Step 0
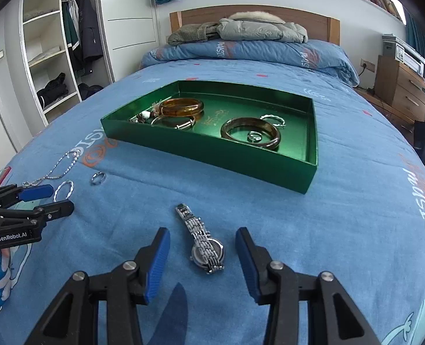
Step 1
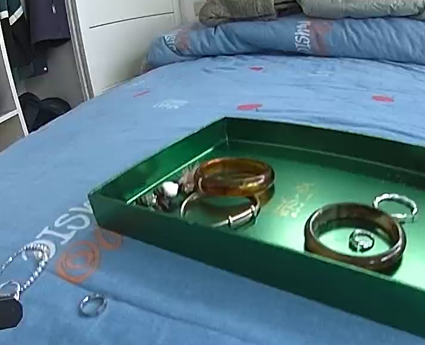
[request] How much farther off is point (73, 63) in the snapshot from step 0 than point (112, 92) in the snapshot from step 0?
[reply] 28.2 cm
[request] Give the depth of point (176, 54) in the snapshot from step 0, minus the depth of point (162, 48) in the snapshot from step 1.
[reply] -34.5 cm
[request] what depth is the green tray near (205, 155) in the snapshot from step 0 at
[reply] 18.3 cm
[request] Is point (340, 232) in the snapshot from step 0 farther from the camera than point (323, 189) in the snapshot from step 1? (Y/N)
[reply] N
